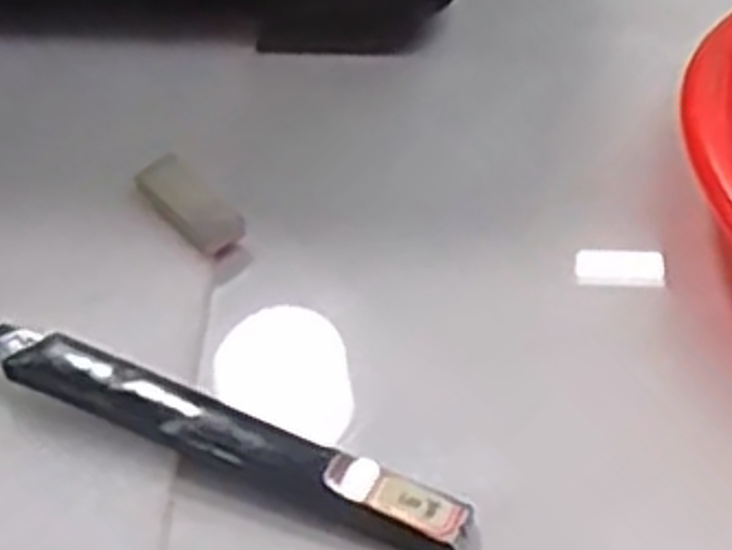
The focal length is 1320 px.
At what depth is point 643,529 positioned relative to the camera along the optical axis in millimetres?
312

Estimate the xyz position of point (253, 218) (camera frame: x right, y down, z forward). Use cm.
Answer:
(-3.1, -1.6, 37.2)

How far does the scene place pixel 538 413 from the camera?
1.096ft

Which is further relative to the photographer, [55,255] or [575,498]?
[55,255]

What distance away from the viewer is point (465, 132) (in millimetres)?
396

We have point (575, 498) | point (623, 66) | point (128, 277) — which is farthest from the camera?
point (623, 66)

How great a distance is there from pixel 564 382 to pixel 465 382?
0.084 ft

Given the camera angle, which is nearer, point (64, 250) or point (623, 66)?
point (64, 250)

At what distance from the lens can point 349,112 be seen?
0.397 m

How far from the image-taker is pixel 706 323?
0.343 m

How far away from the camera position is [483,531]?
310 mm

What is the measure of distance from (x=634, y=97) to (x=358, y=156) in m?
0.091

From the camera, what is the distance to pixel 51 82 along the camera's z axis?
41.6 centimetres

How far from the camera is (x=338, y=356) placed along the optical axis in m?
0.345

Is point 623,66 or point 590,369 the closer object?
point 590,369

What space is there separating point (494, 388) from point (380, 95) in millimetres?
110

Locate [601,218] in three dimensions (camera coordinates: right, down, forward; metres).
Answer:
(0.067, -0.016, 0.373)

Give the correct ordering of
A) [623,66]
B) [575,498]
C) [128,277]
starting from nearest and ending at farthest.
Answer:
[575,498], [128,277], [623,66]

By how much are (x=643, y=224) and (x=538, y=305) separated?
43 millimetres

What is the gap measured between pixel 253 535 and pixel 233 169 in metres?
0.112

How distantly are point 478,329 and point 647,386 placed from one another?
47 millimetres

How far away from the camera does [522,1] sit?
1.433 ft

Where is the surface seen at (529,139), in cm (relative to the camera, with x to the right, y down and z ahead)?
(4.9, -4.1, 39.5)
